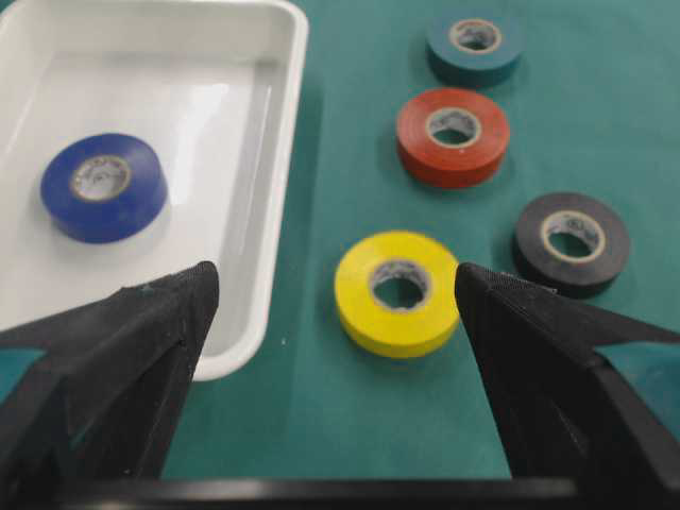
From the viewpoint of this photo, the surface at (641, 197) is 0.446 m away.
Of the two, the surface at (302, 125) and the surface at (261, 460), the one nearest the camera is the surface at (261, 460).
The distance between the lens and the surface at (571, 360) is 0.103 m.
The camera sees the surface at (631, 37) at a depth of 0.532 m.
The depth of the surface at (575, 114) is 0.488 m.
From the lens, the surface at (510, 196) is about 0.448 m away.
